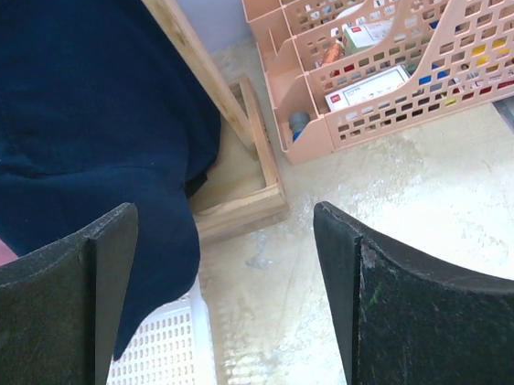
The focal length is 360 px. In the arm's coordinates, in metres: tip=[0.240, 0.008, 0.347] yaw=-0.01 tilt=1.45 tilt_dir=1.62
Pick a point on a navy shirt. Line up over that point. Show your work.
Navy shirt: pixel (71, 111)
Where the gripper would land: (346, 322)
Offset right in the image ~ -0.154 m
Offset up in the image ~ 0.131 m
Image right, in the arm's axes = (cos(yaw), sin(yaw)) = (cos(-0.01), sin(-0.01)) = (1.000, -0.010)
Image up, in the arm's axes = (-sin(yaw), cos(yaw)) = (0.010, 1.000)
Move = offset right * image right + offset up * image up = -0.154 * (1.000, -0.010) + 0.131 * (0.010, 1.000) = (-0.153, 0.133) m
Goal = tip + move = (0.240, 0.008) + (-0.153, 0.133) = (0.087, 0.141) m
Length of the move = sqrt((-0.153)**2 + 0.133**2) = 0.203 m
Already lined up (within 0.02 m)? 0.203 >= 0.02, so no
